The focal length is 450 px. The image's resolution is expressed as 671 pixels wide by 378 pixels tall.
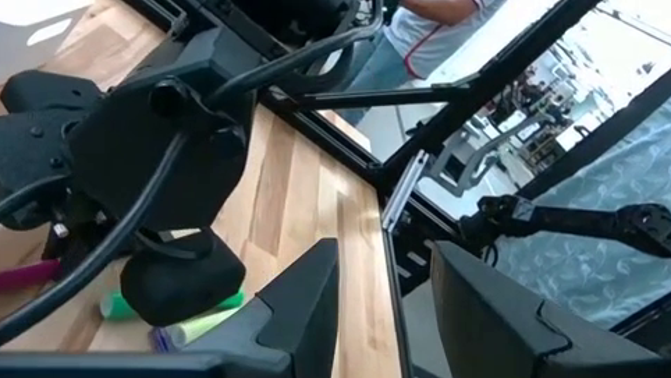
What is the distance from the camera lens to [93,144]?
173 mm

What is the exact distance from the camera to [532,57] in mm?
680

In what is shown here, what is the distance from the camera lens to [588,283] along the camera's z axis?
7.570 ft

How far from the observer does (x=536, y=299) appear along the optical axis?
74 mm

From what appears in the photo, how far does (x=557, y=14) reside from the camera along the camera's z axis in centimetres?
64.8

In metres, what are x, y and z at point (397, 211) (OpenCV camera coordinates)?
(0.105, 0.037, 0.759)

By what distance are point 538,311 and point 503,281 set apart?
1.2 centimetres

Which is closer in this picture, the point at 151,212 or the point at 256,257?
the point at 151,212

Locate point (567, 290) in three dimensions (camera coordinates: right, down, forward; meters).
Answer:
(1.258, 0.551, 2.389)

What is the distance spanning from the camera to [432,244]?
34.95 inches

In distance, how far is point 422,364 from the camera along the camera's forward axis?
62.4cm

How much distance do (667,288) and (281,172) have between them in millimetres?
2157

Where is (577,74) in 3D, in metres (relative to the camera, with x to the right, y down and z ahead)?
(2.456, -1.161, 4.451)

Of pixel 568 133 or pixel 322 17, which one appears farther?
pixel 568 133

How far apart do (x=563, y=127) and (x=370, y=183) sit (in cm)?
412.4

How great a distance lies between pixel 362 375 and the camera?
0.47m

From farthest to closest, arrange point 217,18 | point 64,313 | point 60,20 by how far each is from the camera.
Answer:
point 60,20 → point 64,313 → point 217,18

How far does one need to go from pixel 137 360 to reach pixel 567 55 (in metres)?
5.50

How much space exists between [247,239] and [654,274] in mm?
2275

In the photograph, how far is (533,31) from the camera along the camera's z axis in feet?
2.18

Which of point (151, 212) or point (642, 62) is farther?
point (642, 62)

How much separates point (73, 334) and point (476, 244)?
0.76 m

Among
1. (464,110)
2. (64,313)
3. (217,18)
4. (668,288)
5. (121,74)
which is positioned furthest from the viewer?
(668,288)
